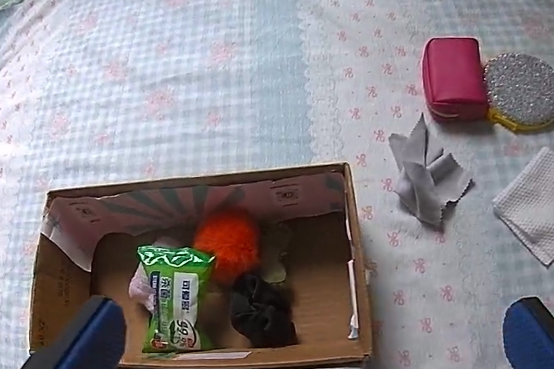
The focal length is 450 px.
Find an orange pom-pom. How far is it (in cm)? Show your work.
Pixel: (228, 241)
Endpoints: (212, 212), (247, 273)
Size in pixels = sqrt((247 - 212)^2 + (273 - 212)^2) = 70 px
Physical size ≈ 6.8 cm
Distance = focal length * physical size / size in pixels = 450 * 6.8 / 70 = 43.7 cm
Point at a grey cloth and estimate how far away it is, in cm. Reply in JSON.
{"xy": [423, 183], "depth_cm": 44.1}
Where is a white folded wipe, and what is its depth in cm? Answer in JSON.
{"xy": [551, 216], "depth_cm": 42.9}
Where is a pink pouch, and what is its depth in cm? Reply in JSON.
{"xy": [450, 88], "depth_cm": 48.1}
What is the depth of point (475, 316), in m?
0.406
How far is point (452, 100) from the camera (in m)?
0.475
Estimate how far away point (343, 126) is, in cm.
52.4
